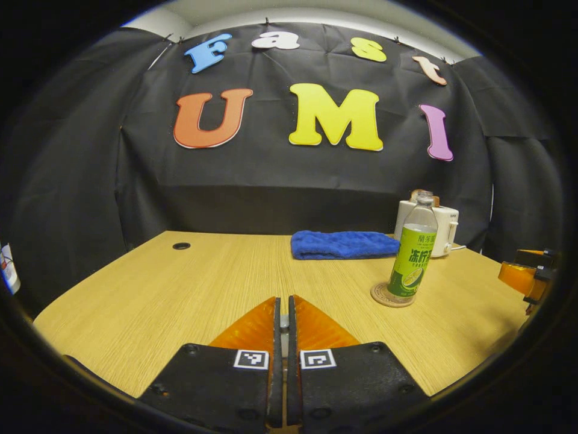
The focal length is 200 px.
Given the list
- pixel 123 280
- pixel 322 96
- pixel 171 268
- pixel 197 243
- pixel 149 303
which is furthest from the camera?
pixel 322 96

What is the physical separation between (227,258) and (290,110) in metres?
0.58

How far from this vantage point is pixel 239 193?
596 millimetres

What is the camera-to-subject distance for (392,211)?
2.049 ft

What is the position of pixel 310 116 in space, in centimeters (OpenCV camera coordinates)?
(8.0, -39.7, 58.0)

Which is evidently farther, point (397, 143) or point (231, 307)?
point (397, 143)

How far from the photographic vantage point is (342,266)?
0.42 meters

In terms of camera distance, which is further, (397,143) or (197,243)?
(397,143)

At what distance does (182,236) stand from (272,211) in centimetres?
32.1

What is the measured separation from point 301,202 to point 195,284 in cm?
41.6

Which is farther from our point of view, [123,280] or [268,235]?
[268,235]

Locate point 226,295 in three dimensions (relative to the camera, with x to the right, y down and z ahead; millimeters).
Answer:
(-104, 148, 284)

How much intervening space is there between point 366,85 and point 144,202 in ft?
3.42

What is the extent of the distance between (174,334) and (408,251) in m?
0.35

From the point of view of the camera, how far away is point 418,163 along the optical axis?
1.951 ft

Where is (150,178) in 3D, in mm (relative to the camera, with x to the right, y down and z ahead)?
(-522, -173, 580)

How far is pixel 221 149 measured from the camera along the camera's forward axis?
0.59 metres

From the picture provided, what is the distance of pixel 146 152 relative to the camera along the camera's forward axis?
557 millimetres

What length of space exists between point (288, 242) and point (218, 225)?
0.25 metres

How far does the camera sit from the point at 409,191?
609 mm

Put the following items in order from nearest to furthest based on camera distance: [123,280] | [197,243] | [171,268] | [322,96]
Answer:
[123,280]
[171,268]
[197,243]
[322,96]

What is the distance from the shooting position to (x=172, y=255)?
0.41 metres

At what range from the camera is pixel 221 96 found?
0.57m
